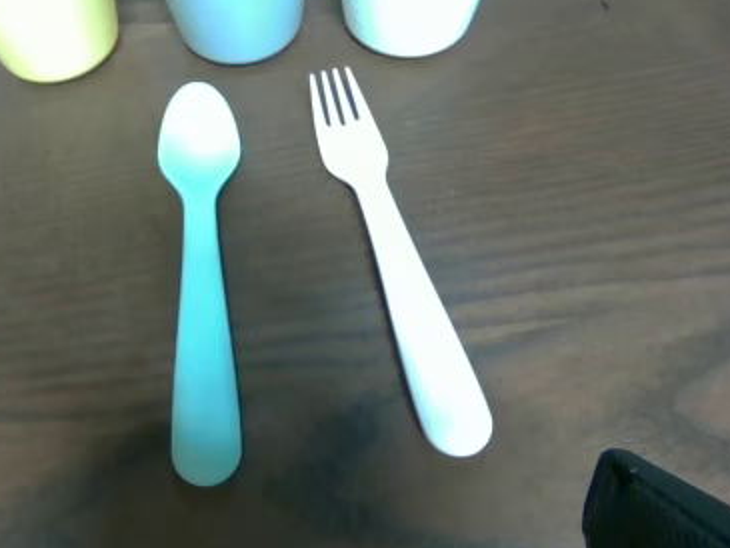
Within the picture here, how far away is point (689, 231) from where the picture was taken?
25.6cm

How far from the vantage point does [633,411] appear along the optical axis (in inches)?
8.76

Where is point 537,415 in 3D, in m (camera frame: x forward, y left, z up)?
(0.220, -0.054, -0.045)

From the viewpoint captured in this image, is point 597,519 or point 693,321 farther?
point 693,321

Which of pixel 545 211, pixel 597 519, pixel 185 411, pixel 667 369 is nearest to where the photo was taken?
pixel 597 519

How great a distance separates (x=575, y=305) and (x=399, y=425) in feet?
0.250

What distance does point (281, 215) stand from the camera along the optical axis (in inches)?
9.85

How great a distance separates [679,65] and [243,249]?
0.669 feet

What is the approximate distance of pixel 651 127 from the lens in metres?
0.279

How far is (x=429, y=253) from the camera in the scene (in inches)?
9.68

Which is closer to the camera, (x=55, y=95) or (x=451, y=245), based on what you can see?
(x=451, y=245)

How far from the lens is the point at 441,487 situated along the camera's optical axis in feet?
0.678

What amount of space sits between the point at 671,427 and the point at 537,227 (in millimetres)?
80

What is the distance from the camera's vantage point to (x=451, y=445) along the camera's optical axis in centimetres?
20.8

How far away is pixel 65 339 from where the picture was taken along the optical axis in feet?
0.724

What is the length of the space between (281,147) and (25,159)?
109mm

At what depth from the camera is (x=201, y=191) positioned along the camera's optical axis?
0.245 m

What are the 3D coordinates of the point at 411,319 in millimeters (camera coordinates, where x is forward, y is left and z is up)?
(225, -15, -15)

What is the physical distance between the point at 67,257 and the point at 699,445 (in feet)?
0.737

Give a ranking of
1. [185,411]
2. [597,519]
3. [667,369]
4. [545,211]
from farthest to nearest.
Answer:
[545,211], [667,369], [185,411], [597,519]

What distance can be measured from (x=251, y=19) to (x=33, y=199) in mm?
116

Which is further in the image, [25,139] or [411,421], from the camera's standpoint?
[25,139]

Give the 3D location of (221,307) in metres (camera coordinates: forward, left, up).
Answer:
(0.226, 0.051, -0.012)
